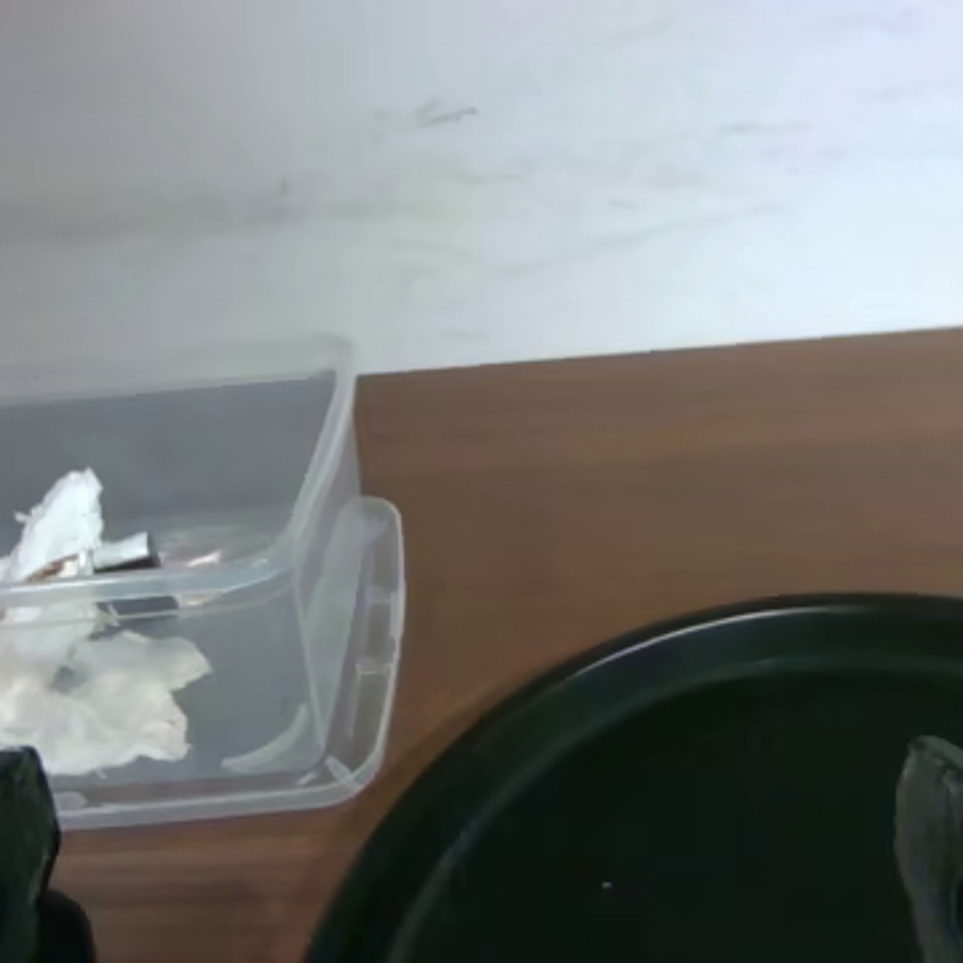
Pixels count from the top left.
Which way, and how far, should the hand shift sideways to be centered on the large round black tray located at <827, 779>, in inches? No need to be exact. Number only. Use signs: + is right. 5
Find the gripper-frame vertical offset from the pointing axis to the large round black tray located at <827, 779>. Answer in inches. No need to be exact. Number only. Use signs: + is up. -6
